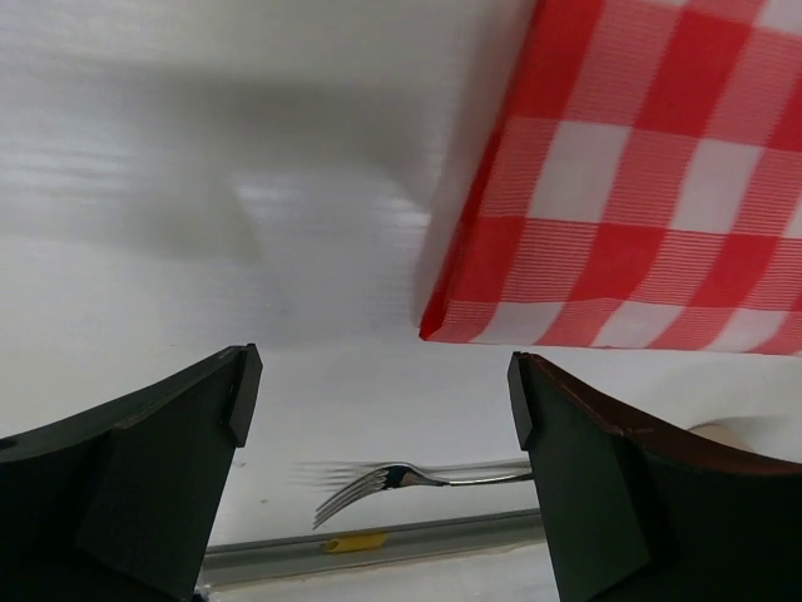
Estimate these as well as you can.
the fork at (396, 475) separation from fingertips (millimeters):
147
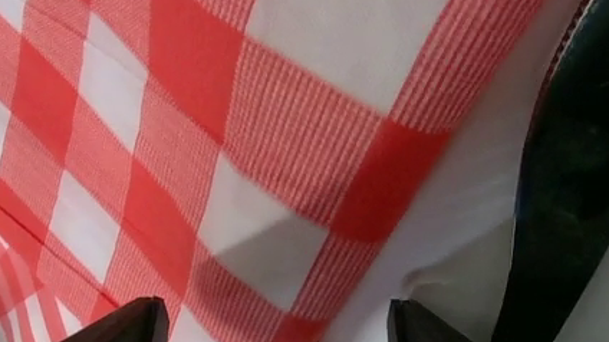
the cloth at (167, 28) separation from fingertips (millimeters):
76
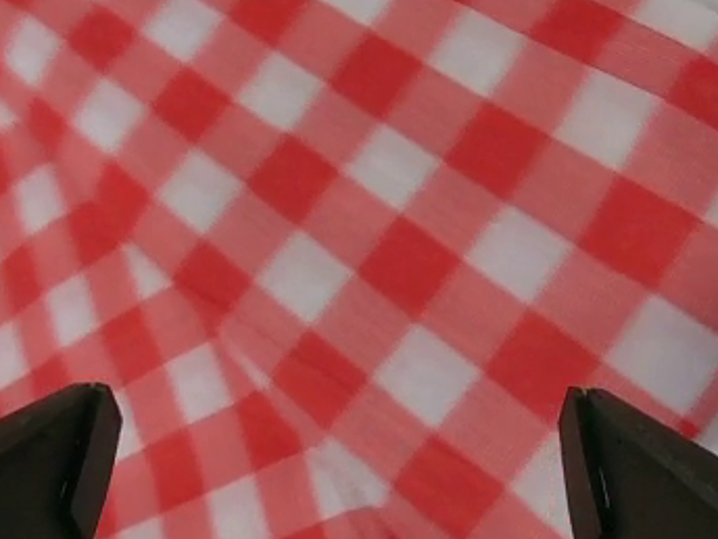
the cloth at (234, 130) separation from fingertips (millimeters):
253
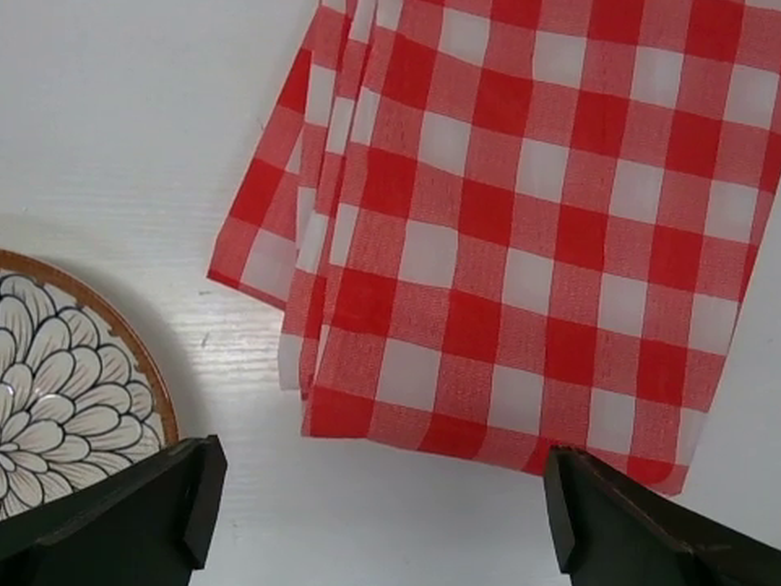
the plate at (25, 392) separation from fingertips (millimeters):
263
